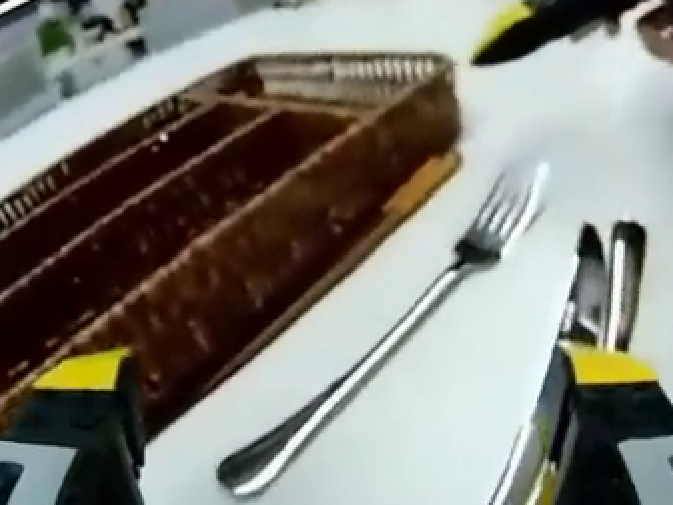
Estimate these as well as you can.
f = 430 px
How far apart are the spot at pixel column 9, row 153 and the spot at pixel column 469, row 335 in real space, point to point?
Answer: About 86 cm
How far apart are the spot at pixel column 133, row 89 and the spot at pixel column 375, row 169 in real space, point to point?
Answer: About 69 cm
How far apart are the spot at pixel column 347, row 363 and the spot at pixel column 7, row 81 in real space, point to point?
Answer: About 223 cm
